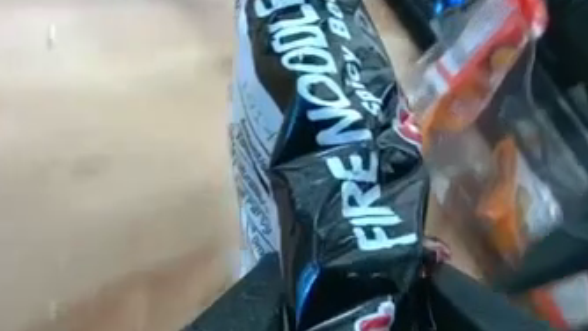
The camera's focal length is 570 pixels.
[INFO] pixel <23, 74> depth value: 18 cm
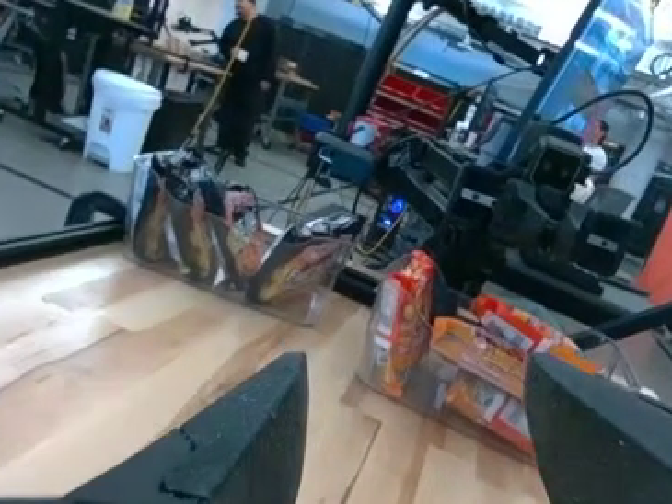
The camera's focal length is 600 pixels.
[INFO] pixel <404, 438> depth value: 50 cm
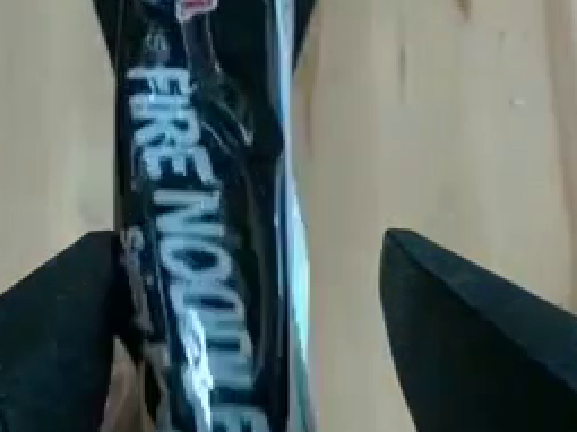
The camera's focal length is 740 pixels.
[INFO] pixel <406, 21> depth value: 32 cm
